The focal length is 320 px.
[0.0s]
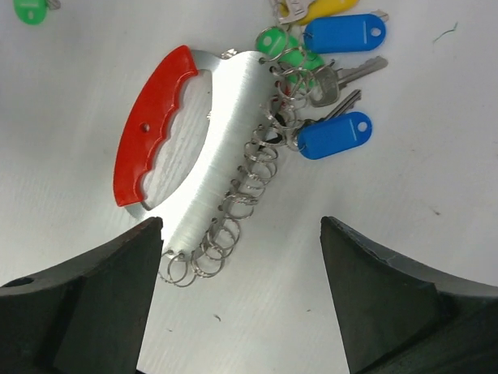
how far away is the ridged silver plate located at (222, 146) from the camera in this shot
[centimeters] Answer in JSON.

{"result_cm": 21.3}

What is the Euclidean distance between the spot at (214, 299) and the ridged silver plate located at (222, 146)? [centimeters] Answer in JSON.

{"result_cm": 11.1}

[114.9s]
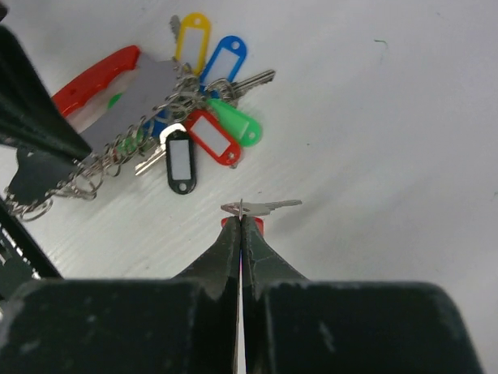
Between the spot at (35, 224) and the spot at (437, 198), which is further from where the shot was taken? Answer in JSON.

{"result": "spot at (35, 224)"}

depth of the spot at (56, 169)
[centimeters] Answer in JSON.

{"result_cm": 20.8}

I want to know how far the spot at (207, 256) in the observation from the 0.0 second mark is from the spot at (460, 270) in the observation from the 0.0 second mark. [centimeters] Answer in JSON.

{"result_cm": 17.2}

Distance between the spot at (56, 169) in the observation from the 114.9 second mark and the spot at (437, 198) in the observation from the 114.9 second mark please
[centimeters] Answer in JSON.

{"result_cm": 26.2}

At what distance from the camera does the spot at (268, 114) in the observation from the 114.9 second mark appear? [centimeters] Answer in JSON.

{"result_cm": 23.3}

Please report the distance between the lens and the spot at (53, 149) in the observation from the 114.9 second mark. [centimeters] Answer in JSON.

{"result_cm": 17.4}

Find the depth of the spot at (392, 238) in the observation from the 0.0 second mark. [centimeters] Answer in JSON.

{"result_cm": 21.3}

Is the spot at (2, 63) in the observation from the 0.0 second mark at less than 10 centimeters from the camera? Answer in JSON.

{"result": false}

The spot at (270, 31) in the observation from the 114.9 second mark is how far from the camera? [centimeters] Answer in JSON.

{"result_cm": 22.9}

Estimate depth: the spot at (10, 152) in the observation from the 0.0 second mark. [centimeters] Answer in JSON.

{"result_cm": 22.7}

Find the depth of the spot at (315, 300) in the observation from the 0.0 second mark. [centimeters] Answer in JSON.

{"result_cm": 22.4}

